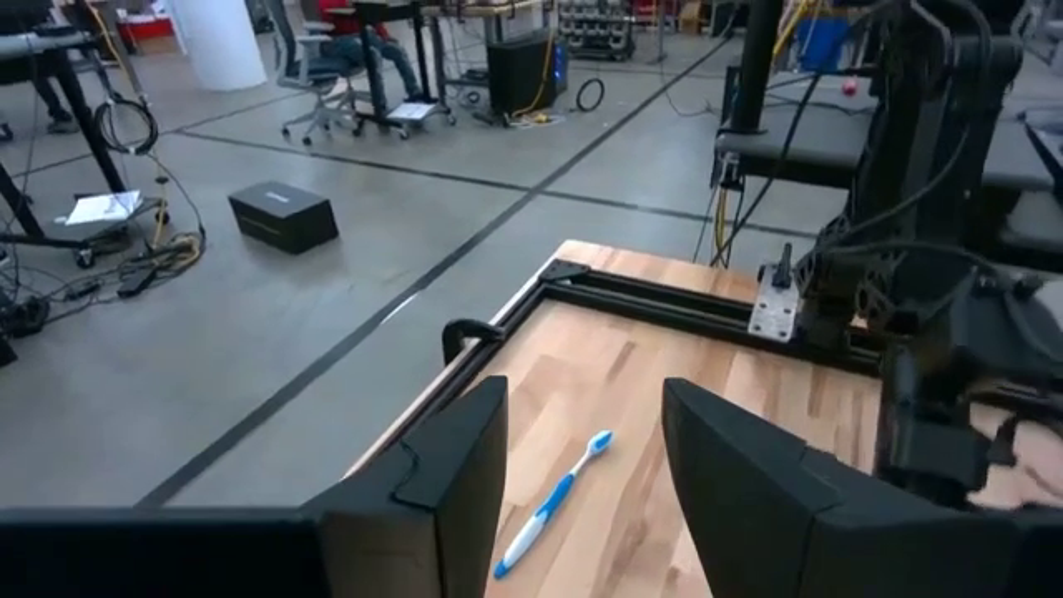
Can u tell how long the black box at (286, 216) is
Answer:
Approx. 61 cm.
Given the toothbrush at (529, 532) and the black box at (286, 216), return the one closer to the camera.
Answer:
The toothbrush.
